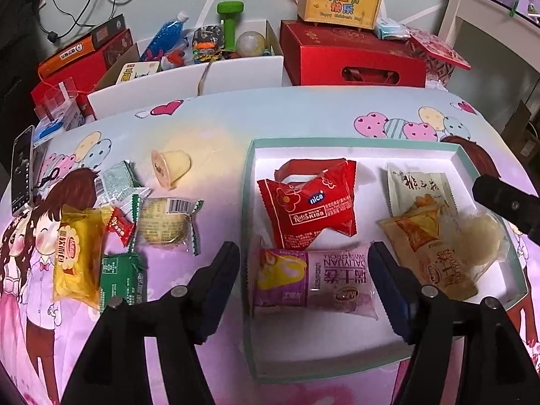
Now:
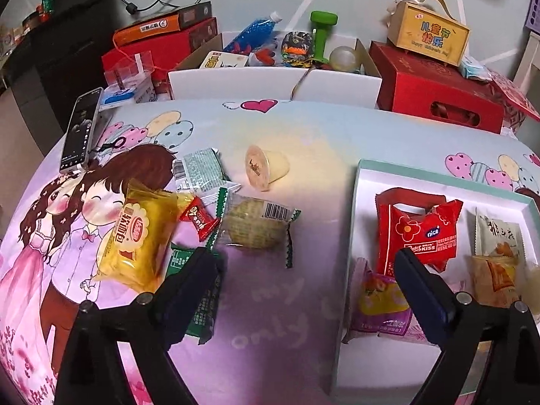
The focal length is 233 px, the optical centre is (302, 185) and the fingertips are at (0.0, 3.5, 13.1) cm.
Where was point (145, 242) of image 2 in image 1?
[79, 257]
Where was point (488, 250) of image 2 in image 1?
[405, 206]
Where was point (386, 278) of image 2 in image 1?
[277, 251]
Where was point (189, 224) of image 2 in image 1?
[114, 234]
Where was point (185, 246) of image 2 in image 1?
[114, 254]
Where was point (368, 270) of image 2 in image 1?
[261, 246]
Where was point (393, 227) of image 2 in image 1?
[275, 200]
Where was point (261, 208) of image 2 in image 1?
[165, 205]
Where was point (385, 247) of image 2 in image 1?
[275, 220]
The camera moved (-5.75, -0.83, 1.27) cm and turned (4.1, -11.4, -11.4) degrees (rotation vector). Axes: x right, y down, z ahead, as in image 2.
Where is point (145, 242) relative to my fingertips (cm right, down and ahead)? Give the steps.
In image 1: (79, 257)
Lens distortion: too large to triangulate
Depth by eye ≈ 15.3 cm
Right of the camera ≈ -12.7 cm
Down from the camera ≈ 4.6 cm
From the fingertips = (right, down, depth) - fingertips = (-12.7, 4.6, 15.3) - (0.0, 3.5, 13.1) = (-12.7, 1.1, 2.2) cm
If I closed now, would that point be between the fingertips? no
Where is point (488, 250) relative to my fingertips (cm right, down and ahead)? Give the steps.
In image 1: (405, 206)
Lens distortion: too large to triangulate
Depth by eye ≈ 18.4 cm
Right of the camera ≈ 20.0 cm
Down from the camera ≈ 7.0 cm
From the fingertips = (right, down, depth) - fingertips = (20.0, 7.0, 18.4) - (0.0, 3.5, 13.1) = (20.0, 3.5, 5.3) cm
If I closed now, would that point be between the fingertips? no
